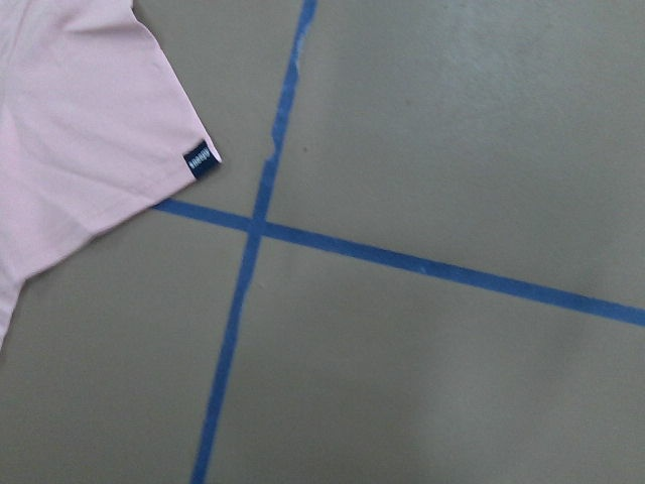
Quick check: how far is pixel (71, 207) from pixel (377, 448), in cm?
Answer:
It's about 26.5 centimeters.
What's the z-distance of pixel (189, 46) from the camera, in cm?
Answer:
I'd say 32.7 centimeters.
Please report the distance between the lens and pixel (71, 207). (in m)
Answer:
The depth is 0.329 meters.
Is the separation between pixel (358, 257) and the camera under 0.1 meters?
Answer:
no
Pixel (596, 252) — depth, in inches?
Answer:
Estimated at 11.2 inches.
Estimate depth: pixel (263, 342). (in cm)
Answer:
It's roughly 30.7 centimeters from the lens.
